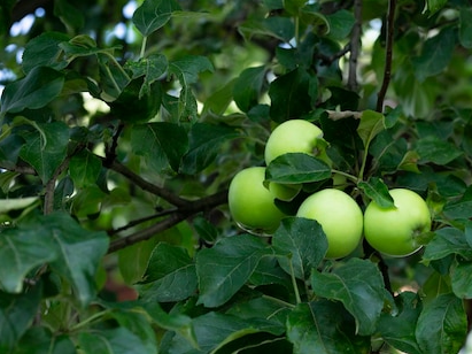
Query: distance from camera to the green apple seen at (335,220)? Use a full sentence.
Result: The range from the camera to the green apple seen at (335,220) is 1259 millimeters.
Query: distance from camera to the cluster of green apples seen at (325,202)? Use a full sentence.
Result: The range from the camera to the cluster of green apples seen at (325,202) is 1264 millimeters.
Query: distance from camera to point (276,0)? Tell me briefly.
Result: The range from the camera to point (276,0) is 1508 millimeters.
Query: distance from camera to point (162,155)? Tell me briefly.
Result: The range from the camera to point (162,155) is 1383 millimeters.
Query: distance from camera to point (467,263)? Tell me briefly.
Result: The range from the camera to point (467,263) is 1229 millimeters.
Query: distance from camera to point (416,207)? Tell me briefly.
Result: The range from the camera to point (416,207) is 1283 millimeters.
